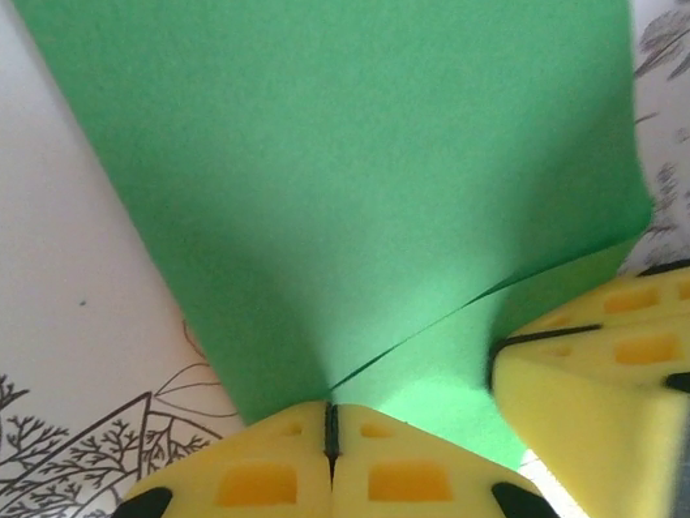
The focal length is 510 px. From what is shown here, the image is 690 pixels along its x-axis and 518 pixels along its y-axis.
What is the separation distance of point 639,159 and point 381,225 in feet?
0.212

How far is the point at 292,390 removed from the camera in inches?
3.61

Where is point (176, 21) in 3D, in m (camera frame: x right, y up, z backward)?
(-0.023, 0.032, -0.066)

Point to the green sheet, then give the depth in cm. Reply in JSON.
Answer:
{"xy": [356, 152], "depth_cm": 8.3}

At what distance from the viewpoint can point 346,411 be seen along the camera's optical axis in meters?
0.087

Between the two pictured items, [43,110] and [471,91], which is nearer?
[43,110]

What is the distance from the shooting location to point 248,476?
0.235 ft

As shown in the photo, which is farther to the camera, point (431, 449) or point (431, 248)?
point (431, 248)

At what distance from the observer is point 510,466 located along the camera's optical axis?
126mm

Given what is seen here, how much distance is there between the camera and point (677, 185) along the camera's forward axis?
0.396 feet

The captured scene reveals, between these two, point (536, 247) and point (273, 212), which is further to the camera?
point (536, 247)

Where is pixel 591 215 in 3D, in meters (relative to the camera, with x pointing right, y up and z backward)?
(0.053, 0.009, -0.111)

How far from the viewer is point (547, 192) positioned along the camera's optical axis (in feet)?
0.339

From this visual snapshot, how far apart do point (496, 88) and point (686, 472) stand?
2.64 inches

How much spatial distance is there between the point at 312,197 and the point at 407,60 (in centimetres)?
2.7

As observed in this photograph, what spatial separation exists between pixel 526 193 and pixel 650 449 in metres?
0.048

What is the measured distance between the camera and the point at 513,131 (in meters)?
0.095

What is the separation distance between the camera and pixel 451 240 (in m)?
0.097
